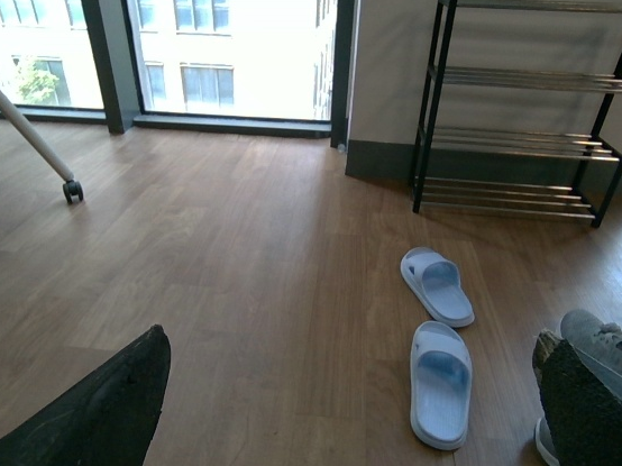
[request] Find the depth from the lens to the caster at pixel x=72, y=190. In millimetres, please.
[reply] 1274
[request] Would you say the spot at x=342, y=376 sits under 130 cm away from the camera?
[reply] yes
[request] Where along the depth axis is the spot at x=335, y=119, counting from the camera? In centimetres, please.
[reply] 160.1
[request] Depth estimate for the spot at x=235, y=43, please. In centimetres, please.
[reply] 180.6
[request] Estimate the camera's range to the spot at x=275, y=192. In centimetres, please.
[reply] 133.7
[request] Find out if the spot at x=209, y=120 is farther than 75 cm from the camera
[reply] yes
